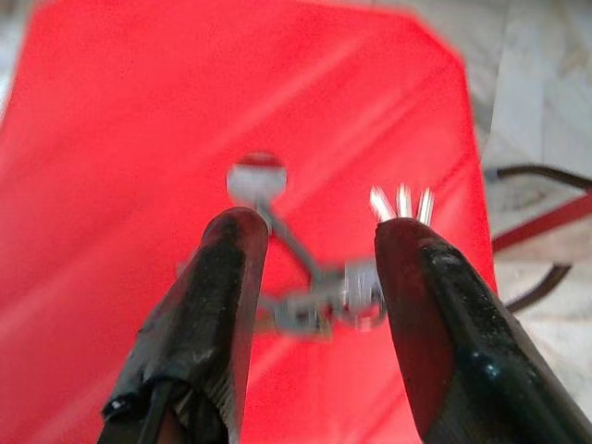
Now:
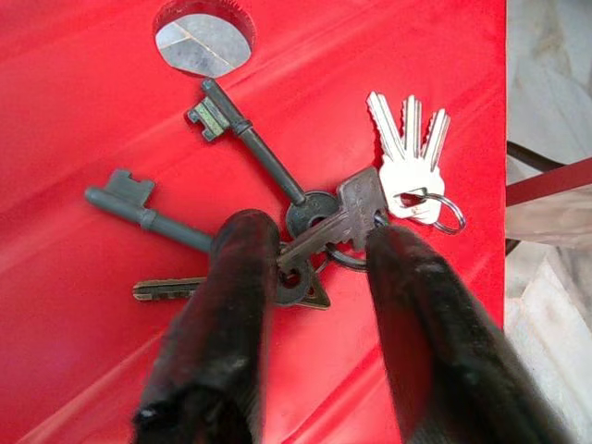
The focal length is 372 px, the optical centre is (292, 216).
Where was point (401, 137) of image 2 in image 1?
hidden
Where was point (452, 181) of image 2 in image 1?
hidden
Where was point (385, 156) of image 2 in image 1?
hidden
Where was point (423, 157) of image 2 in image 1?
hidden
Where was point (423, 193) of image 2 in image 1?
hidden
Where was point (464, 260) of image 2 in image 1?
hidden
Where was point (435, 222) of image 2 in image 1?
hidden
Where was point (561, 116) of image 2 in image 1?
out of view
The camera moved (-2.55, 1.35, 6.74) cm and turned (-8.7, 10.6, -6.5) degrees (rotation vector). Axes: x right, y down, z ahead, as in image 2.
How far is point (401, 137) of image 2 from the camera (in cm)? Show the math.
Same point in image 1: hidden, so can't triangulate
Depth by eye: about 15.4 cm
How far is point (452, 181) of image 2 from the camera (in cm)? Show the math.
Same point in image 1: hidden, so can't triangulate
Depth by eye: about 15.8 cm
